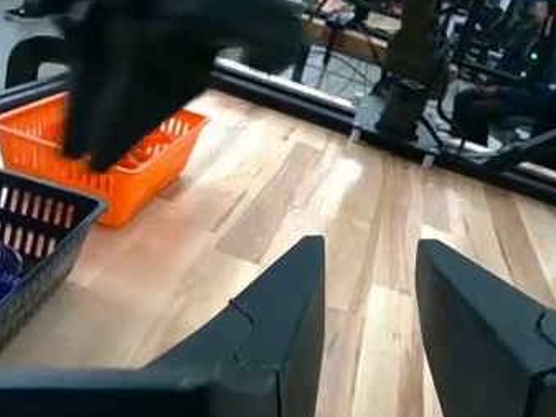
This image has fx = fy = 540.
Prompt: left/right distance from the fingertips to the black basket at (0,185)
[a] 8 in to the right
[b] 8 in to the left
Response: [b] 8 in to the left

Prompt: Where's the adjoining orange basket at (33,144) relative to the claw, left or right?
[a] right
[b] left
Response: [b] left

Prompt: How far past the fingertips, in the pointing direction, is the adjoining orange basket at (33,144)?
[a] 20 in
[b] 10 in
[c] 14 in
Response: [b] 10 in

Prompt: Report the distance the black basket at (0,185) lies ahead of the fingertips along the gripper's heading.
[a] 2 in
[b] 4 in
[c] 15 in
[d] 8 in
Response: [d] 8 in

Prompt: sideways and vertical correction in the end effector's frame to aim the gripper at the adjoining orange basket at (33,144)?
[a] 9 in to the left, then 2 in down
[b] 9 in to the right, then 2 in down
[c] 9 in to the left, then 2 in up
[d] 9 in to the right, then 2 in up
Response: [a] 9 in to the left, then 2 in down

